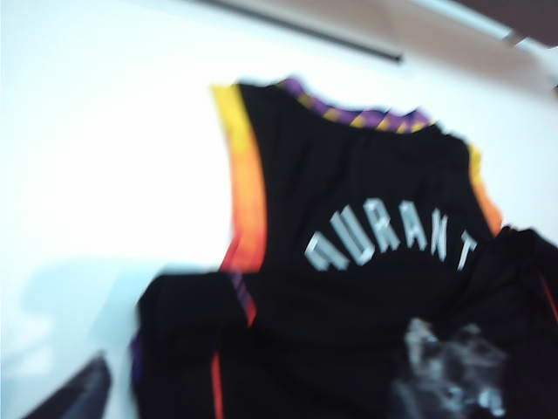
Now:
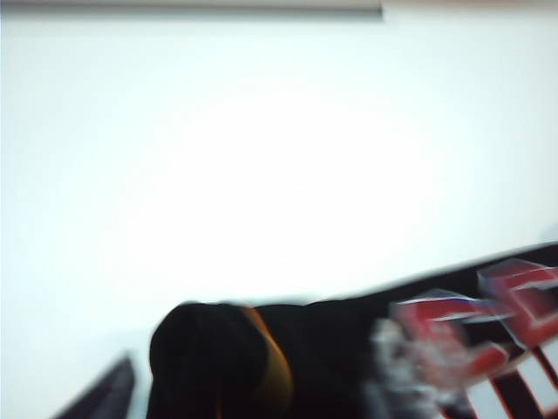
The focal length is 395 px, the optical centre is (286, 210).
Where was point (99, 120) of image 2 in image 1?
[115, 78]
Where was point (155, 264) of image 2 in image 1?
[155, 261]
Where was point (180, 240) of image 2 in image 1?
[184, 239]
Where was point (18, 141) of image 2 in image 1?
[17, 79]
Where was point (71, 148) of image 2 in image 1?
[79, 103]
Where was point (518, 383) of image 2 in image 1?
out of view
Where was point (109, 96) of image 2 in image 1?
[130, 52]
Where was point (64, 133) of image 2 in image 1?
[73, 82]
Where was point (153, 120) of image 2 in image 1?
[175, 94]
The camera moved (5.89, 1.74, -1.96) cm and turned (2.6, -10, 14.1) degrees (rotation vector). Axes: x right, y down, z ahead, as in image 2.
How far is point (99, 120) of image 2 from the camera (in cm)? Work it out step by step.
Match in image 1: (115, 78)
Lens distortion: small
Without the rotation = (115, 78) rotated by (-2.6, 10, -14.1) degrees = (170, 139)
Parallax in x = 170 - 99 = 71 px
Pixels from centre = 170 - 286 = -116 px
Depth = (focal length * move right - pixels from centre * move ahead) / parallax = (395 * 5.89 - (-116) * (-1.96)) / 71 = (2326.55 - 227.36) / 71 = 2099.19 / 71 = 29.6 cm
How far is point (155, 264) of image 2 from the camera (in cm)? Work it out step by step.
Match in image 1: (155, 261)
Lens distortion: small
Without the rotation = (155, 261) rotated by (-2.6, 10, -14.1) degrees = (244, 298)
Parallax in x = 244 - 155 = 89 px
Pixels from centre = 244 - 286 = -42 px
Depth = (focal length * move right - pixels from centre * move ahead) / parallax = (395 * 5.89 - (-42) * (-1.96)) / 89 = (2326.55 - 82.32) / 89 = 2244.23 / 89 = 25.2 cm
